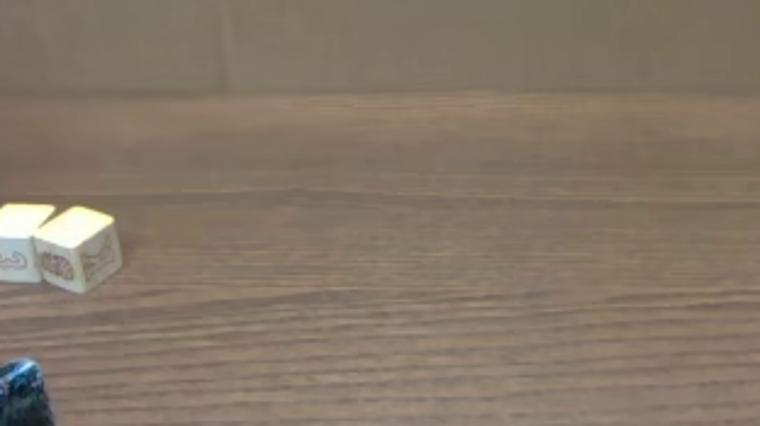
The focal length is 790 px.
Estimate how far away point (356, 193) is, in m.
0.492
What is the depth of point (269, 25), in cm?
61.1
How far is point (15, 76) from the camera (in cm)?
63.8
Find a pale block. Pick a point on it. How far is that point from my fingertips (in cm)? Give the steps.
Where the fingertips would meet: pixel (427, 406), depth ~ 9.5 cm
Pale block: pixel (76, 244), depth ~ 39.5 cm
Ahead = object depth - fingertip depth = 39.5 - 9.5 = 30.0 cm
Right of the fingertips ~ -17.7 cm
Down from the fingertips ~ 3.0 cm
Total distance = sqrt(ahead**2 + right**2 + down**2) = sqrt(30.0**2 + (-17.7)**2 + 3.0**2) = 35.0 cm
